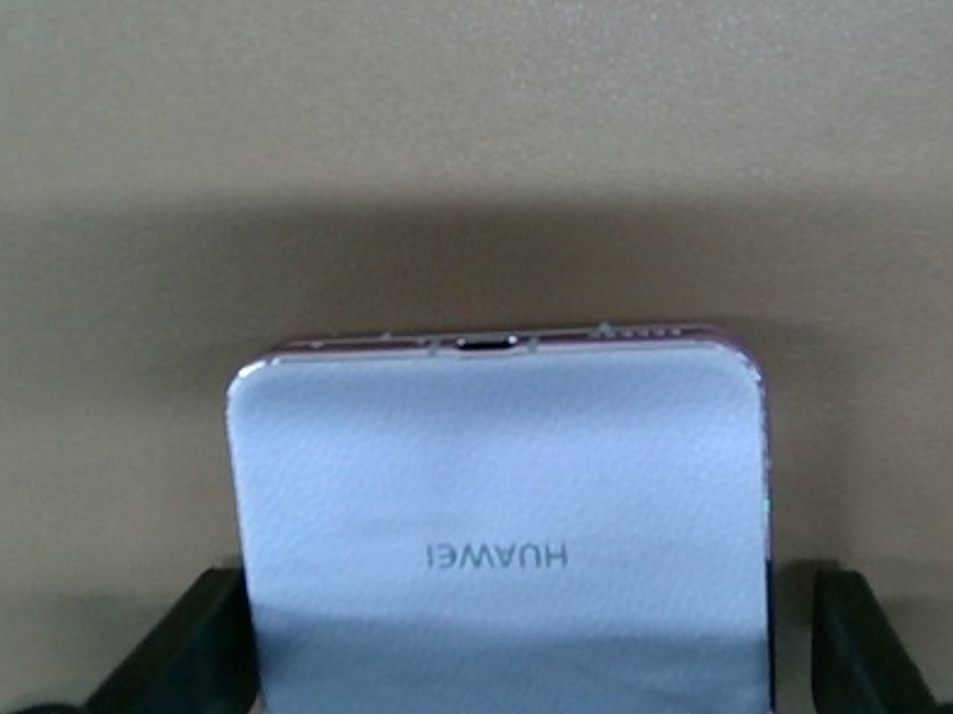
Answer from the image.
**what correction lines the end effector up with the pale lilac-white phone? horizontal and vertical
[inches]**
left 0.1 / up 1.0

**Tell me how far into the scene the pale lilac-white phone sits, measured from the camera. [inches] Digits only.**
5.0

